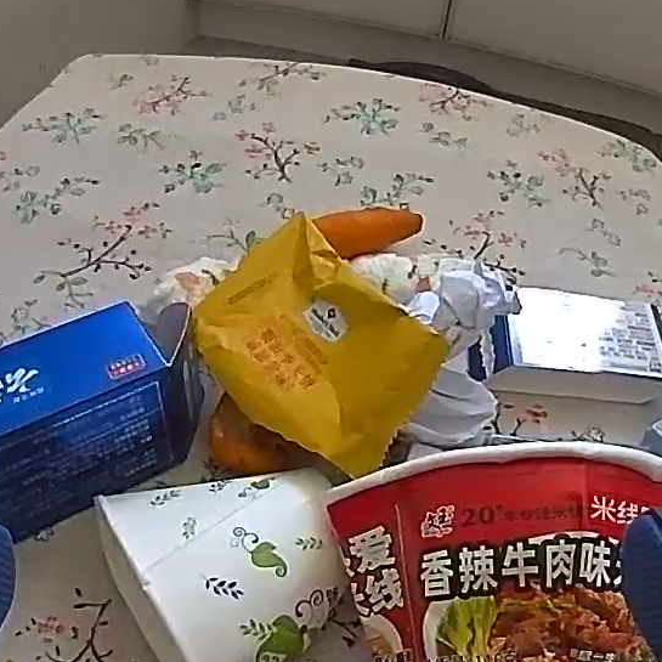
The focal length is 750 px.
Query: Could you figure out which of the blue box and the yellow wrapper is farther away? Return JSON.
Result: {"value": "yellow wrapper"}
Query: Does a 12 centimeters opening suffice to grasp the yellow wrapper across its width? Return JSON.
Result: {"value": true}
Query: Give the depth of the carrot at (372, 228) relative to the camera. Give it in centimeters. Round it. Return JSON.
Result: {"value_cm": 38}
